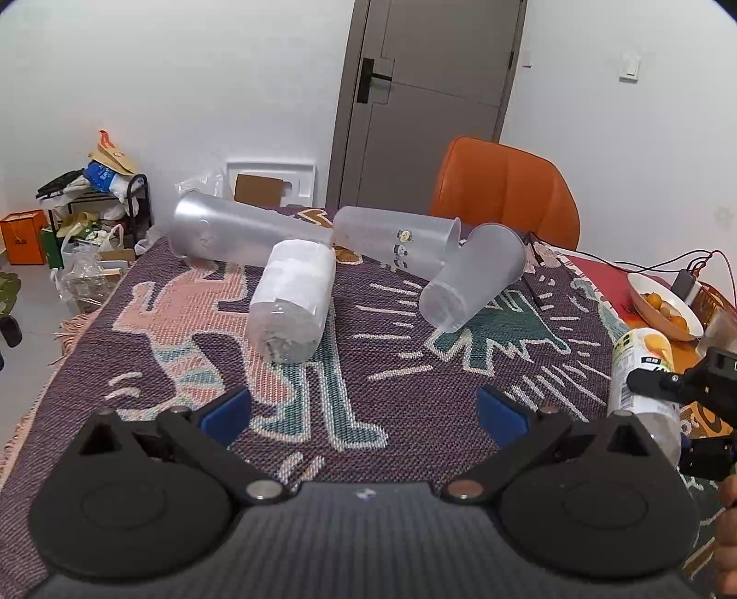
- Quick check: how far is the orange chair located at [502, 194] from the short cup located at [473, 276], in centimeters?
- about 62.0cm
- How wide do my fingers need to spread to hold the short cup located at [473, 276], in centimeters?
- about 6.7cm
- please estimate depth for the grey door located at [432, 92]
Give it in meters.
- about 1.406m
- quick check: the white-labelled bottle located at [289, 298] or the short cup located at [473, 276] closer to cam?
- the white-labelled bottle
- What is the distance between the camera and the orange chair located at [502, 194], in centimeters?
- about 83.2cm
